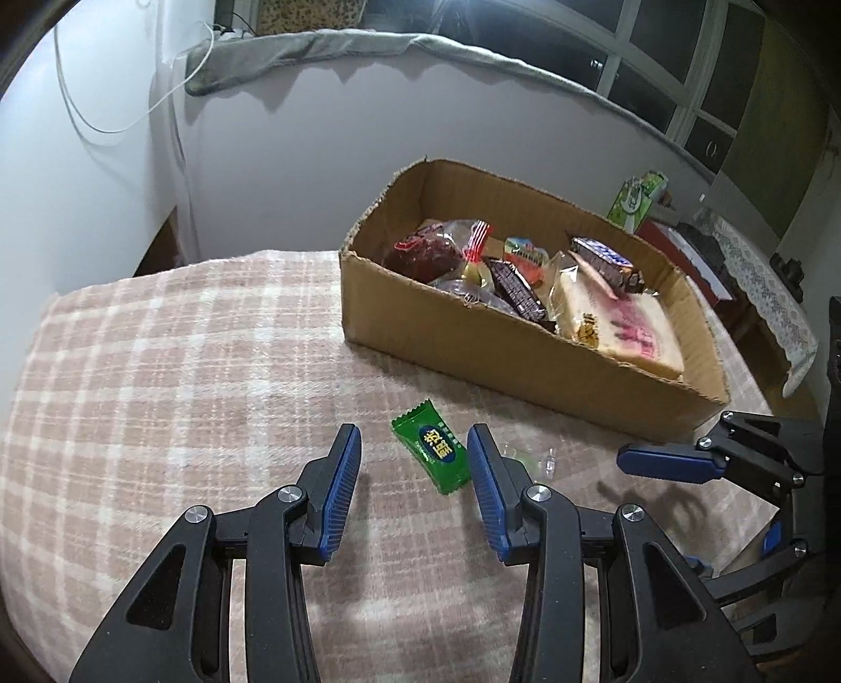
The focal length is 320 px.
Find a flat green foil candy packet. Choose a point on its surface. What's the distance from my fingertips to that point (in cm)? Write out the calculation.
Where the fingertips would meet: at (414, 434), depth ≈ 13.1 cm
Flat green foil candy packet: at (432, 453), depth ≈ 15.3 cm
Forward = object depth − fingertip depth = 15.3 − 13.1 = 2.2 cm
Right of the fingertips ≈ 0.9 cm
Down from the fingertips ≈ 1.6 cm
Distance = √(forward² + right² + down²) = √(2.2² + 0.9² + 1.6²) = 2.9 cm
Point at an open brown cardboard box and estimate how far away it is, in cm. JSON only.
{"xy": [526, 368], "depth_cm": 15.8}
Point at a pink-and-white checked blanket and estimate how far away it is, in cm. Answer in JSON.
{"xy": [158, 341], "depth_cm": 16.6}
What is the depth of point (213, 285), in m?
0.200
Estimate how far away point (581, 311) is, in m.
0.180
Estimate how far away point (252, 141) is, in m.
0.458
